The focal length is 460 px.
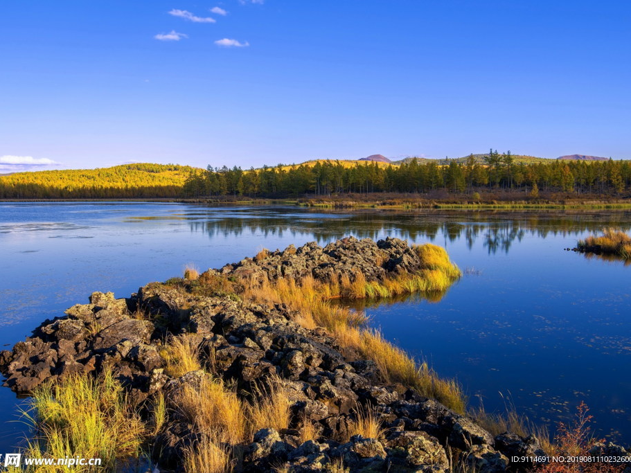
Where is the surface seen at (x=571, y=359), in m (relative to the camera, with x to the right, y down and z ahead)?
(4.90, 2.36, 8.84)

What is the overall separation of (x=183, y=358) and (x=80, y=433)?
198 centimetres

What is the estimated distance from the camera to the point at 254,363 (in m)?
6.70

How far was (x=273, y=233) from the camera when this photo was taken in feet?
107

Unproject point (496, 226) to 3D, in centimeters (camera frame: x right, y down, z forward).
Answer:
(1436, -76, 3638)

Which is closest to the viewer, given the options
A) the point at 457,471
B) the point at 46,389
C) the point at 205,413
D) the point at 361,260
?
the point at 457,471

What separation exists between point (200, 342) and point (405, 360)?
3.50 m

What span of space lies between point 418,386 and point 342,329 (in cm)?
250

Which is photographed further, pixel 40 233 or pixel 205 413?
pixel 40 233

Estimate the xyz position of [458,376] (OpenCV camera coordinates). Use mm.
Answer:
(2519, 2463, 8072)

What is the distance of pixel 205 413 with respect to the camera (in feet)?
17.5

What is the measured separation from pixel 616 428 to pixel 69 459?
6670 millimetres

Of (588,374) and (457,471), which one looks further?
(588,374)

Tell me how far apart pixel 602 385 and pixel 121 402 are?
7490 mm

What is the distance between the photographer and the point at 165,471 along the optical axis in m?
4.80

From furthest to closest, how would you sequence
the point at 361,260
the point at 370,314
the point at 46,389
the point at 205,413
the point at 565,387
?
the point at 361,260, the point at 370,314, the point at 565,387, the point at 46,389, the point at 205,413

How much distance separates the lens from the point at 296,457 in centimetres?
427

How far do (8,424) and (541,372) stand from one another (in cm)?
836

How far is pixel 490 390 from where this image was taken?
747 cm

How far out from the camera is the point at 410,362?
7.75 m

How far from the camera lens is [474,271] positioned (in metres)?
18.6

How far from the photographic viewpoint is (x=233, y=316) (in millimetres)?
8706

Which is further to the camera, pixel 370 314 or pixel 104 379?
pixel 370 314
